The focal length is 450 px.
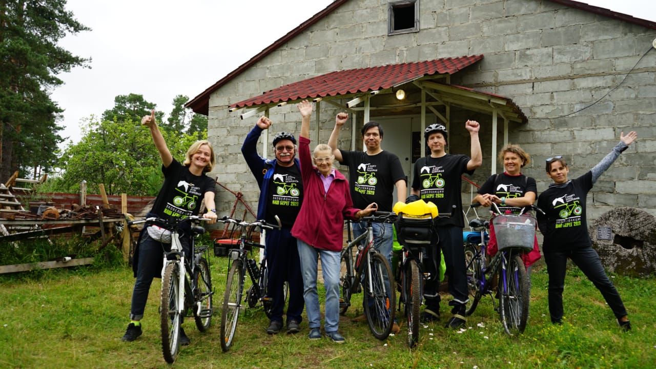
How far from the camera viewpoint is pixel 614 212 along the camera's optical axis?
6934mm

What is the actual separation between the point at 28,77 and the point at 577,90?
22124mm

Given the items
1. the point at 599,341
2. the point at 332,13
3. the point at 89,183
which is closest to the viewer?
the point at 599,341

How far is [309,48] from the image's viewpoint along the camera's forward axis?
10.4 m

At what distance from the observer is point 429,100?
912cm

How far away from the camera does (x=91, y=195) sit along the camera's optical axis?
11.7 m

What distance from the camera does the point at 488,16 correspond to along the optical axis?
342 inches

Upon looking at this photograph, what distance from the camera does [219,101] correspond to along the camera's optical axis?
36.7 ft

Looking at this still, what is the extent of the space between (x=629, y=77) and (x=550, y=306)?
17.6 feet

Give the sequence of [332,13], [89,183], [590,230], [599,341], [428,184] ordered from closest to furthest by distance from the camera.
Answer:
[599,341]
[428,184]
[590,230]
[332,13]
[89,183]

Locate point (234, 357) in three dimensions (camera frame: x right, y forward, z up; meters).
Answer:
(-0.74, 3.54, -1.37)

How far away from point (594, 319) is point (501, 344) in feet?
5.06

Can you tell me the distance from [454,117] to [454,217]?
16.7ft

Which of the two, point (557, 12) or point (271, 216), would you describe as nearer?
point (271, 216)

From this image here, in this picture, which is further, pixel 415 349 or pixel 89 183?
pixel 89 183

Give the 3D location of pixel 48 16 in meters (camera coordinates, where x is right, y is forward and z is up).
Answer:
(-12.78, 20.44, 7.71)

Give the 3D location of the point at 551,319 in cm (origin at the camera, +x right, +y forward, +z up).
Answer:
(212, 423, -128)

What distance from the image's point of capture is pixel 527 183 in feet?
14.6

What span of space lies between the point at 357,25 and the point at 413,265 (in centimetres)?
751

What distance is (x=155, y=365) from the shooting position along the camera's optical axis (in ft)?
10.9

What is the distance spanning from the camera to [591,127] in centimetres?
769

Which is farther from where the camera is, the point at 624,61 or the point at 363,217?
the point at 624,61

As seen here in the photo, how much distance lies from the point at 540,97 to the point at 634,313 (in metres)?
4.43
